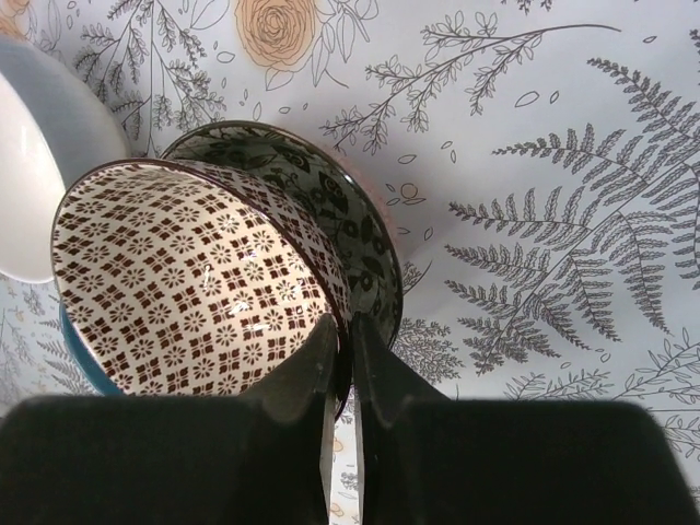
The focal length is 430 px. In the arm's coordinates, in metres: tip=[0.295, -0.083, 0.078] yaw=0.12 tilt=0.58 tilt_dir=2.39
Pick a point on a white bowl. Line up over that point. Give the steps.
White bowl: pixel (59, 131)
Where the gripper would land: (402, 252)
Offset right in the image ~ -0.132 m
Offset up in the image ~ 0.057 m
Image right, in the arm's axes = (cos(yaw), sin(yaw)) = (cos(0.12), sin(0.12)) = (0.993, 0.120)
Image up, in the arm's axes = (-sin(yaw), cos(yaw)) = (-0.120, 0.993)
Move = offset right * image right + offset up * image up = -0.132 * (0.993, 0.120) + 0.057 * (-0.120, 0.993) = (-0.138, 0.041) m
Goal = tip + move = (0.295, -0.083) + (-0.138, 0.041) = (0.157, -0.042) m
Length of the move = sqrt((-0.138)**2 + 0.041**2) = 0.144 m
Lined up already (within 0.02 m)? 0.144 >= 0.02, so no
